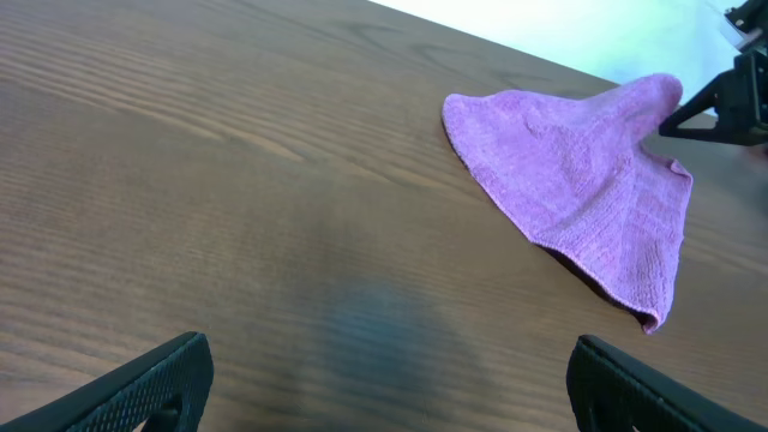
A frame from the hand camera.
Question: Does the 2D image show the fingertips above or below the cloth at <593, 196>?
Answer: below

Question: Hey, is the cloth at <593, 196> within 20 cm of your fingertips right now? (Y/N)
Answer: N

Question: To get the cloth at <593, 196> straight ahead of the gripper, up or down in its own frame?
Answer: down

